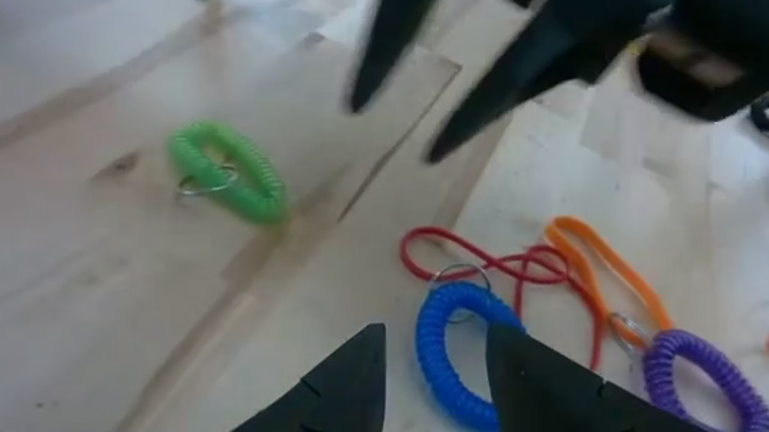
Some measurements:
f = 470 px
**Question:** What is the current distance between the fingertips and the blue coil at pixel <454, 353>? In inches, please. Digits only.
**Answer:** 2.6

